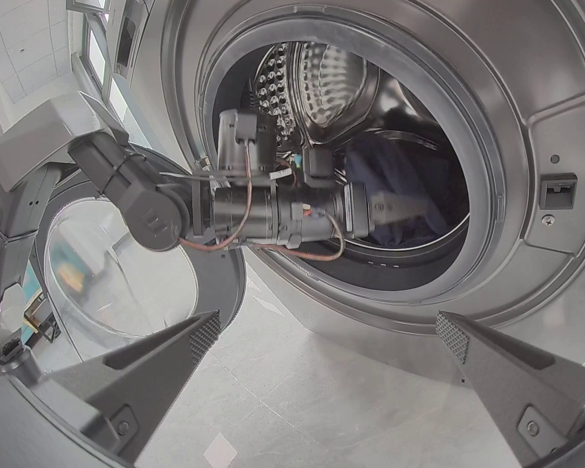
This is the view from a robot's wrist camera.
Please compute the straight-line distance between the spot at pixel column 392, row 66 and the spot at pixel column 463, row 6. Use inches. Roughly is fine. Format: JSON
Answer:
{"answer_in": 2}
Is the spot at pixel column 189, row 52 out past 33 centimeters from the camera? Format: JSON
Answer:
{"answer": false}
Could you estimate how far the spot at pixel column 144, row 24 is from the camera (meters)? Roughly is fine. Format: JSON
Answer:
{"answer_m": 0.17}
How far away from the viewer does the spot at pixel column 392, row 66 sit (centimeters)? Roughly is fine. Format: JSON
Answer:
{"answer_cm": 9}
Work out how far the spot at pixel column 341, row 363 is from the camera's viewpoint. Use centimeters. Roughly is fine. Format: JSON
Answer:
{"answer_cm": 55}
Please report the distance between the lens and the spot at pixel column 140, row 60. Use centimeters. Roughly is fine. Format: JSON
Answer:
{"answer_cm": 23}
